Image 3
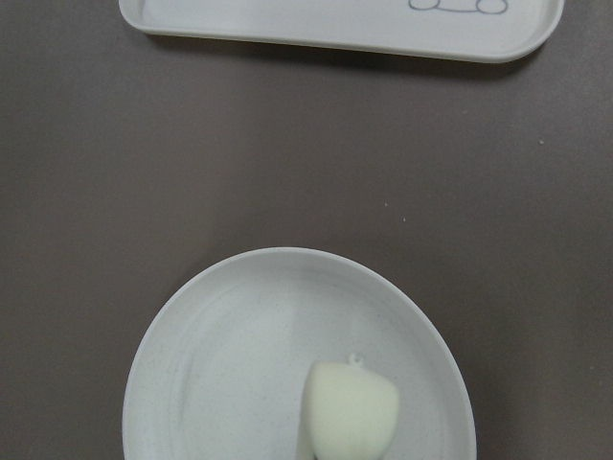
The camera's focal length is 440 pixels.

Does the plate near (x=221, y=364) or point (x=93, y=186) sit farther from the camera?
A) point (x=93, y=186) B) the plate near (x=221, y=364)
A
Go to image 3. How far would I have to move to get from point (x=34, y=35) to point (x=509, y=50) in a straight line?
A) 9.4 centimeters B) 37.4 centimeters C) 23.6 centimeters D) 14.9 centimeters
B
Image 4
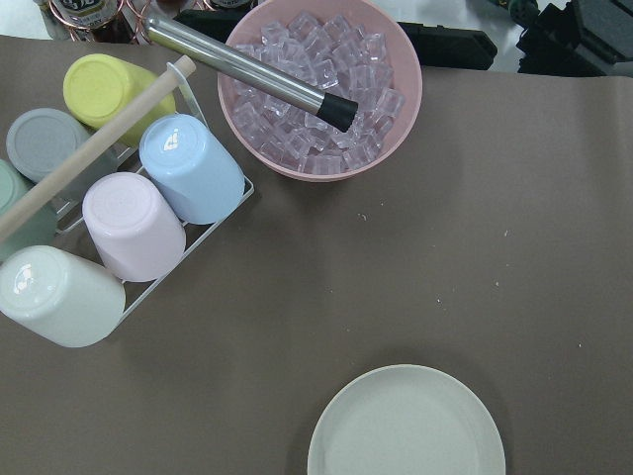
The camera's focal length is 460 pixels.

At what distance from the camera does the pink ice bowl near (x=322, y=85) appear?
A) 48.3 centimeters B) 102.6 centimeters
A
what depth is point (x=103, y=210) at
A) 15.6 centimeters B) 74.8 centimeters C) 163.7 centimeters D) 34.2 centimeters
D
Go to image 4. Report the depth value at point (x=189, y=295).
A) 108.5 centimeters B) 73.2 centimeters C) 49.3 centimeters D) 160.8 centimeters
C
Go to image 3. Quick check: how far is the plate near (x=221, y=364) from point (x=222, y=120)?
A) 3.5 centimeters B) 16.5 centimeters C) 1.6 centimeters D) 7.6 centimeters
B
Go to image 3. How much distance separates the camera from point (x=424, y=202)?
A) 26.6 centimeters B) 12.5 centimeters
A
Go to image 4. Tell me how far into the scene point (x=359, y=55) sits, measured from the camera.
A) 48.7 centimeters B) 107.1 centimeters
A
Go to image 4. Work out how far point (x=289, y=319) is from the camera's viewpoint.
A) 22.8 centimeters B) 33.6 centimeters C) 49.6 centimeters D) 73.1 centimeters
C
